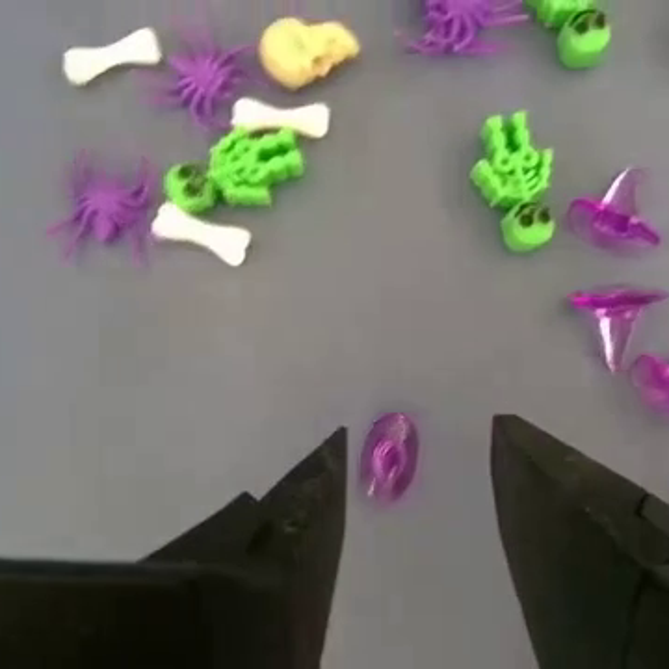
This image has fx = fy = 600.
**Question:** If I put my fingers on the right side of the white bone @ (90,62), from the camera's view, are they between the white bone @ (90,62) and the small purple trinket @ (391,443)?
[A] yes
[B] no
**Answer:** [A] yes

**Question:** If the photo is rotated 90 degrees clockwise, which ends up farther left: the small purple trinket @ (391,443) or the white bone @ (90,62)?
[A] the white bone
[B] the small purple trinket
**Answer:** [B] the small purple trinket

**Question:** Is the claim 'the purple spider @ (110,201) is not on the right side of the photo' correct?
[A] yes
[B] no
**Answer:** [A] yes

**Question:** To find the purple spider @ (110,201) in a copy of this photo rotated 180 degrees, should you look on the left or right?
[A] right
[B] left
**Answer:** [A] right

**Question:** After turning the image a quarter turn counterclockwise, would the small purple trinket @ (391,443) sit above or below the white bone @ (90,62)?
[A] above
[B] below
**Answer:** [A] above

